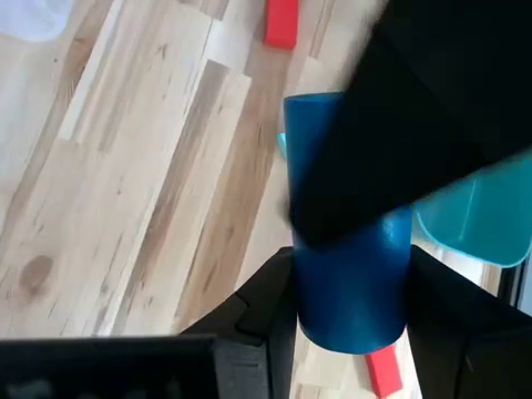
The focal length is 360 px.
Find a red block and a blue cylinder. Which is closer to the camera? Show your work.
Red block: pixel (286, 40), depth: about 35.2 cm
Blue cylinder: pixel (350, 275), depth: about 7.9 cm
Depths: 7.9 < 35.2
Closer to the camera: blue cylinder
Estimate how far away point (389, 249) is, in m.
0.079
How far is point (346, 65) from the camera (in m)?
0.390
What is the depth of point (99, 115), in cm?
30.1
